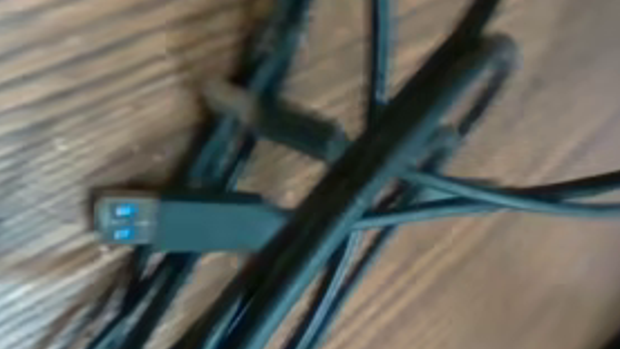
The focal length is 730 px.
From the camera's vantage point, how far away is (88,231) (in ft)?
0.517

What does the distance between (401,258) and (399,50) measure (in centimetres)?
8.1

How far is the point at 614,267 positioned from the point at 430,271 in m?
0.206

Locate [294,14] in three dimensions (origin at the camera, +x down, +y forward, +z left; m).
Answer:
(-0.038, 0.182, 0.005)

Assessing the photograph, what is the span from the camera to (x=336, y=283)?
0.230m

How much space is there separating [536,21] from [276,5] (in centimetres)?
12.6

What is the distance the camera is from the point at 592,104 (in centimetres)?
33.5

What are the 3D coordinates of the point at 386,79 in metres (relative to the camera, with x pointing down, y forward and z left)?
(-0.026, 0.216, -0.020)

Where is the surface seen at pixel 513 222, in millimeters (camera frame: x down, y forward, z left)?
(21, 326, -83)

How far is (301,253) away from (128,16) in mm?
78

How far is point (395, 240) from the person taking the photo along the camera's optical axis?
0.260 m

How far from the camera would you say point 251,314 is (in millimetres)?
87

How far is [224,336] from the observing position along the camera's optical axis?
0.085 metres

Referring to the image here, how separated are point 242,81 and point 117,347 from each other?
0.240 ft

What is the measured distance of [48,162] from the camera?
143 millimetres

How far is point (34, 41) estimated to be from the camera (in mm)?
133

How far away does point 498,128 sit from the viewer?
0.282m

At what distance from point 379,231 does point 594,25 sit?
0.405 ft
